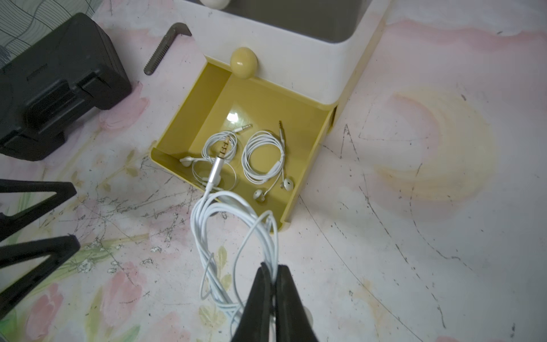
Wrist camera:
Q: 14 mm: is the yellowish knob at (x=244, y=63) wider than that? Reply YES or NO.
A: YES
